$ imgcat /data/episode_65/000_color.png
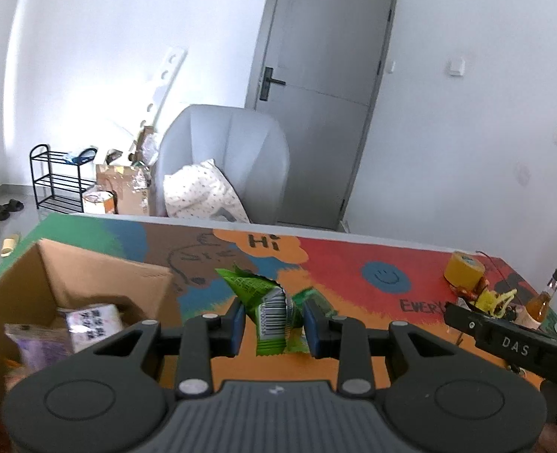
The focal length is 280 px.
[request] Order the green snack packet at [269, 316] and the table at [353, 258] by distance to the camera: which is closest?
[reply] The green snack packet
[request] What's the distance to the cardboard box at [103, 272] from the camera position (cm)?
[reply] Approximately 21.0cm
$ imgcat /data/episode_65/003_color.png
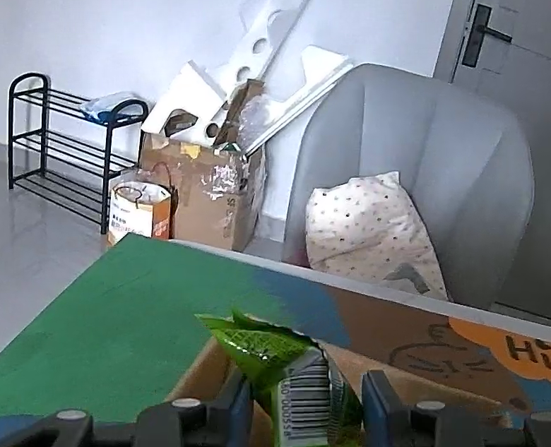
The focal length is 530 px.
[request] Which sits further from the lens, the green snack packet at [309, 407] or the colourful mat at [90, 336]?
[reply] The colourful mat
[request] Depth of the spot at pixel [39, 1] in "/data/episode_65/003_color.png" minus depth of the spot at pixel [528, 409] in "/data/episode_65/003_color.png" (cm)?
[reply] Approximately 163.0cm
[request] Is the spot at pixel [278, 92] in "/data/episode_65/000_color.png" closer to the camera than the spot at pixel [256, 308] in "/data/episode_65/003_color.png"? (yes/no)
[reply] No
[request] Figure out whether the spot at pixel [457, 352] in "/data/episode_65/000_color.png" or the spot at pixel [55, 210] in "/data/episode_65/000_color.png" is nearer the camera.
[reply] The spot at pixel [457, 352] in "/data/episode_65/000_color.png"
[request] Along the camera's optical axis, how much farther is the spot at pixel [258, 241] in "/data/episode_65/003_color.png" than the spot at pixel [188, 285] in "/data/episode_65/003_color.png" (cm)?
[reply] Approximately 157.7cm
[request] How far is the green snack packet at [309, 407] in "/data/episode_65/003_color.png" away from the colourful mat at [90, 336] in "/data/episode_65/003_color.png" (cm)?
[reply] Approximately 29.9cm
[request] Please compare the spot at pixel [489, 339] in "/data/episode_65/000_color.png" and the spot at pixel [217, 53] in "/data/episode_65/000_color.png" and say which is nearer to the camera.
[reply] The spot at pixel [489, 339] in "/data/episode_65/000_color.png"
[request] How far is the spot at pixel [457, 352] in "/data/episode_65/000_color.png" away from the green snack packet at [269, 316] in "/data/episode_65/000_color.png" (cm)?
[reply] Approximately 9.2cm
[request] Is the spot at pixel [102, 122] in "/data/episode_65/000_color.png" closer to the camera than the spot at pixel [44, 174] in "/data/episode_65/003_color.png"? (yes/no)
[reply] Yes
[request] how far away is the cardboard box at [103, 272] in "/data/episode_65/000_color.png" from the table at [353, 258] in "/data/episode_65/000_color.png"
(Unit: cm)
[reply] Approximately 39.8cm
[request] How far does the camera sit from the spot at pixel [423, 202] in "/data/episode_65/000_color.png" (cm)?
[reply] Approximately 119.0cm
